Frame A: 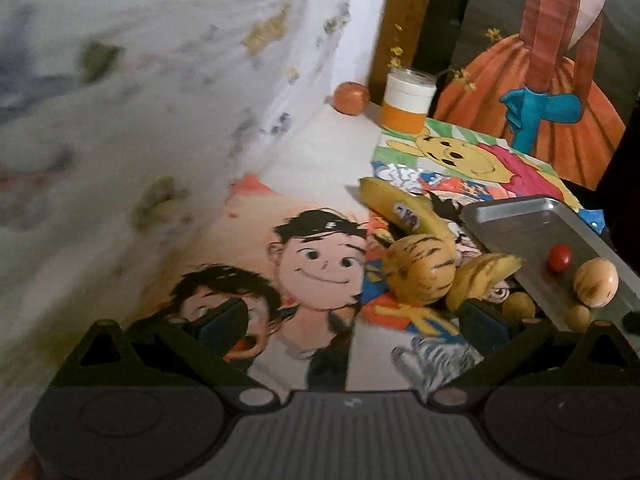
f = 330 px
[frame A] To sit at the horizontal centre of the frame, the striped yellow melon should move left.
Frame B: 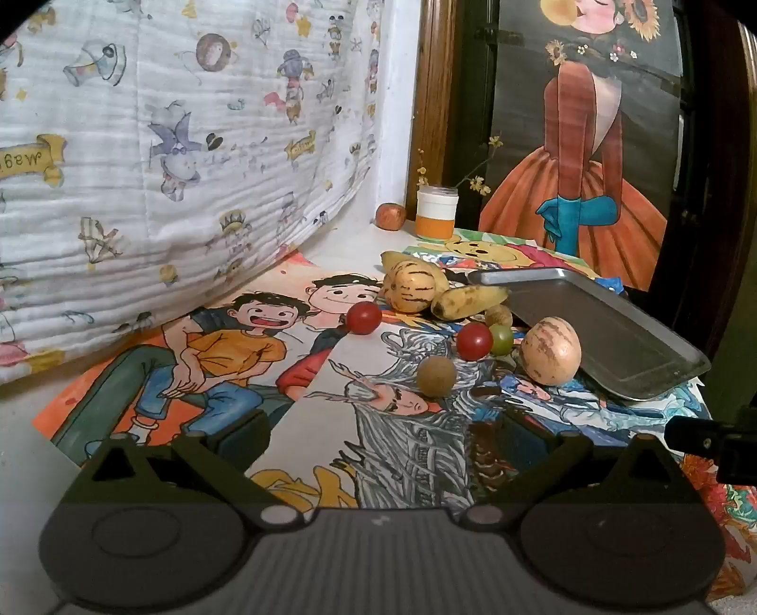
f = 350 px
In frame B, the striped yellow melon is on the right.
